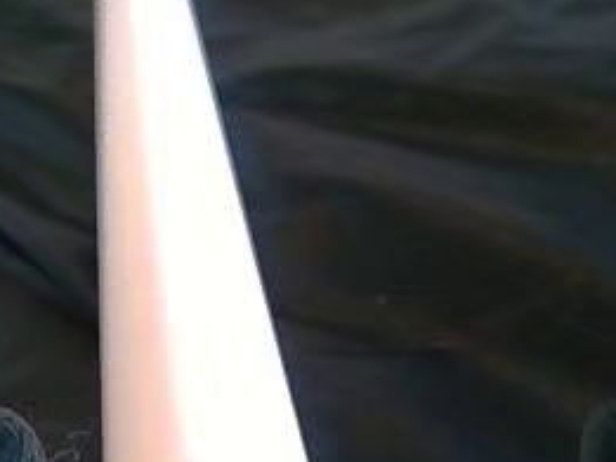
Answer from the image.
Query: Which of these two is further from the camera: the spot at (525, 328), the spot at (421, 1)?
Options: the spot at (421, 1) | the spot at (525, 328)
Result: the spot at (421, 1)
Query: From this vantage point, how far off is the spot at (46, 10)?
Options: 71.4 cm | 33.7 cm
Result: 33.7 cm
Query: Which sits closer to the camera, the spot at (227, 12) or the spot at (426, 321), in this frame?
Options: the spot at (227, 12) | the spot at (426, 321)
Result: the spot at (426, 321)
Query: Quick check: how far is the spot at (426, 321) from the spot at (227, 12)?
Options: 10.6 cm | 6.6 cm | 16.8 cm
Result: 16.8 cm
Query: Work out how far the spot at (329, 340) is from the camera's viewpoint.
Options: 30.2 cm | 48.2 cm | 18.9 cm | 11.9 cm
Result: 18.9 cm
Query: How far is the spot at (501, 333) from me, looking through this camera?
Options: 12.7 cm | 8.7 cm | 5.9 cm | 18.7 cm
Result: 18.7 cm
